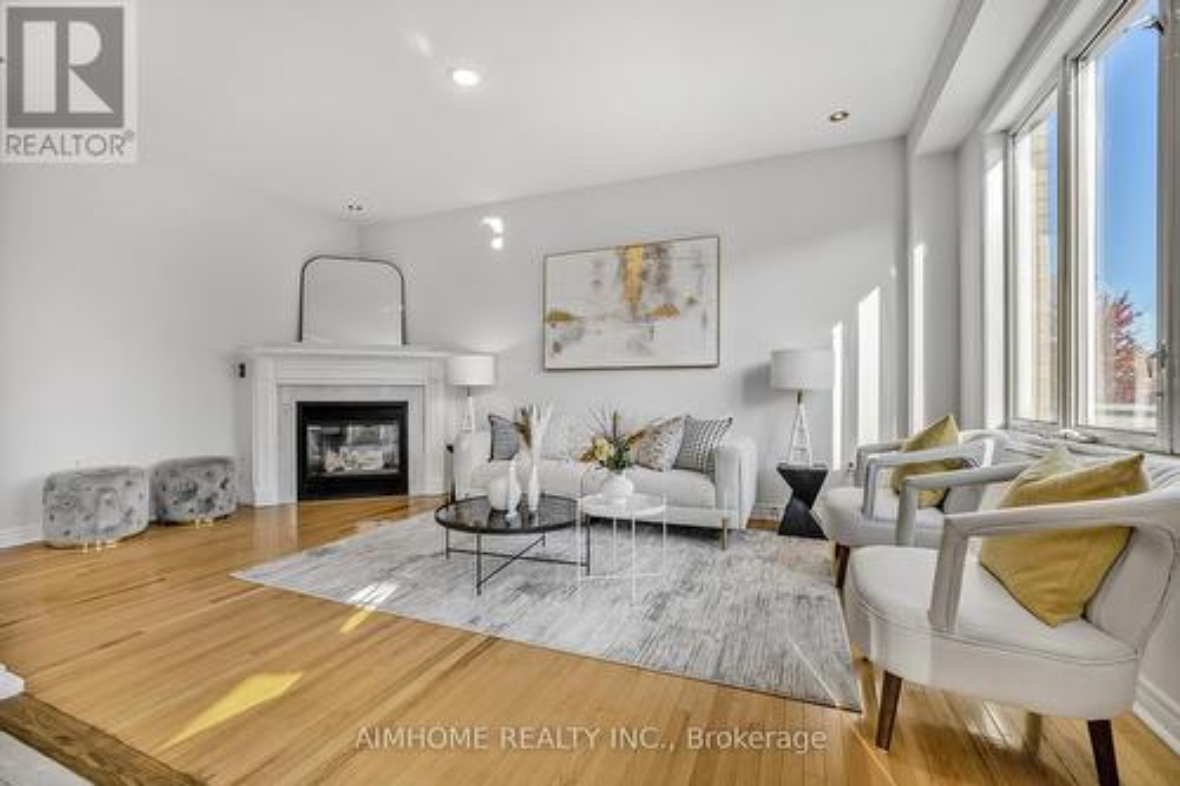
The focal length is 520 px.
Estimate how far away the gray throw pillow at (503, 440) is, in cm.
423.0
